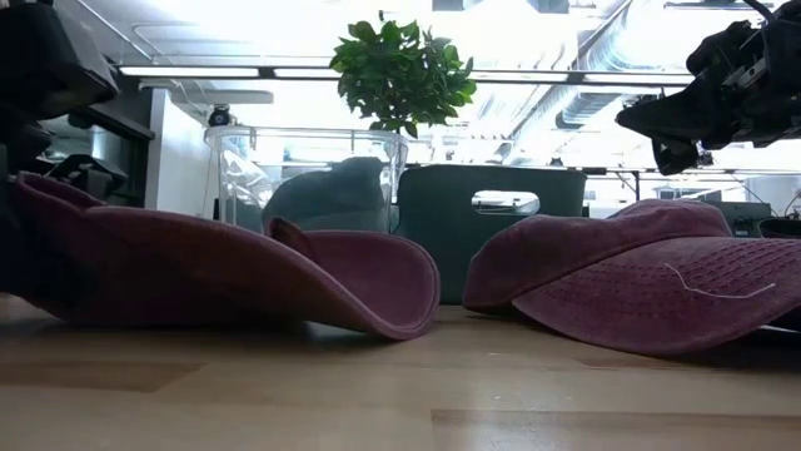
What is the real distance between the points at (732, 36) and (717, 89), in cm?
6.1
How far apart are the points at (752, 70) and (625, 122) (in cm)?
10.0
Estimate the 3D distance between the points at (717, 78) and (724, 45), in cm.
3.2
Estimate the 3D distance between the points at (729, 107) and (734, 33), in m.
0.077
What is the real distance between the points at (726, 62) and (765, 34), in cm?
8.2
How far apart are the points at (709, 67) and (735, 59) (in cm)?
2.9
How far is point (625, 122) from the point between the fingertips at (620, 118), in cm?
0.8
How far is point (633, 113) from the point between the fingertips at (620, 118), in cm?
1.3
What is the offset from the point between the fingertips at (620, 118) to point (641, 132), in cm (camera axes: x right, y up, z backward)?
2.2, -1.4, 0.0
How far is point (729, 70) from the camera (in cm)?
39.5
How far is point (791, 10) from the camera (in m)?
0.392
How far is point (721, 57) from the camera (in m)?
0.397
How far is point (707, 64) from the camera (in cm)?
41.6
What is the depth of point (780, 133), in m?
0.382
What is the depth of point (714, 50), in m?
0.403
